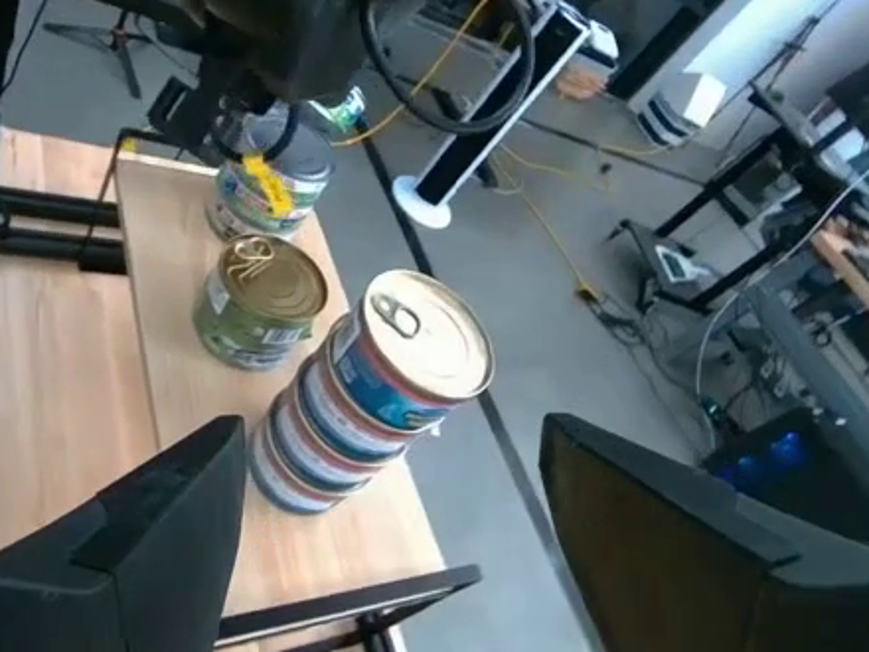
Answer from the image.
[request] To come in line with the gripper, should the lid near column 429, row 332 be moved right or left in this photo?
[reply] left
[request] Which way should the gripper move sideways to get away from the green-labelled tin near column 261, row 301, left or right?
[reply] right
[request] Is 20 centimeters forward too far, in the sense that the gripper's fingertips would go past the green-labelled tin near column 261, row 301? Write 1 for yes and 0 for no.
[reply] 0
